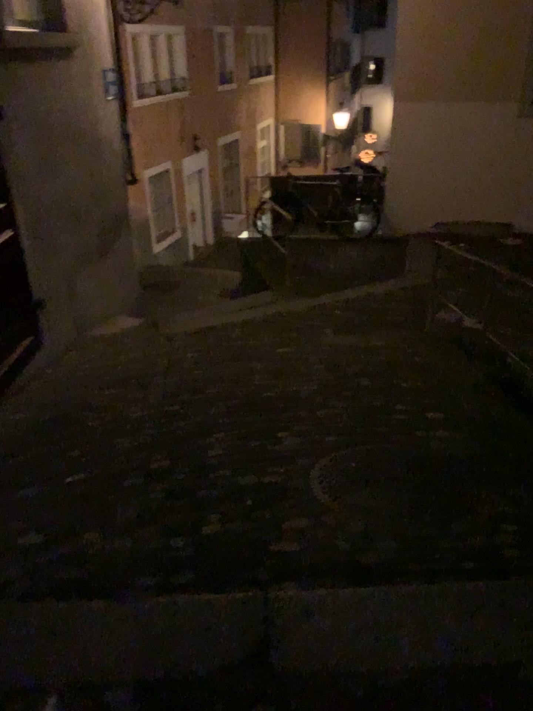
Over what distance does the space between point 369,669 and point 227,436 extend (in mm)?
1727

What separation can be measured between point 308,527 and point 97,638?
89 cm

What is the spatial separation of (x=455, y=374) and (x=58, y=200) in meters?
3.35

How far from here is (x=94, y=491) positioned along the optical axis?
2.64 meters

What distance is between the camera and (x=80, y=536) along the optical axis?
90.0 inches

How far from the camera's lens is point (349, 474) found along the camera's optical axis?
8.86 feet

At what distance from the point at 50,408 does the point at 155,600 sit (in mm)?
2069

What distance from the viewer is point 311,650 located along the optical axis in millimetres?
1637

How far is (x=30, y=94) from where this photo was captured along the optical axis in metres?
4.26

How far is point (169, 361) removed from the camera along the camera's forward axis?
15.0ft

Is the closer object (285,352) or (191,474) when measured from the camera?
(191,474)

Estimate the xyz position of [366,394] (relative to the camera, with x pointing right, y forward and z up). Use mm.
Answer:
(623, 3662, -287)

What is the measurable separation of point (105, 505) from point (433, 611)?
4.62 ft

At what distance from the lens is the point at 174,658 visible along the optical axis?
5.33ft

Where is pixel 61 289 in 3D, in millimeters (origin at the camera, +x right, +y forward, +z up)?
(-1646, 4789, 475)

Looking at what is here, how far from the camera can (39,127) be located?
445 cm

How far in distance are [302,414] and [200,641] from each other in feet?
6.09

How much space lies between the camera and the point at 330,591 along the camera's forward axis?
1.85 metres

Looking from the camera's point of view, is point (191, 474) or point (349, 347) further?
point (349, 347)

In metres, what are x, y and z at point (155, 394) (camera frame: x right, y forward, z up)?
(-0.71, 3.86, -0.30)
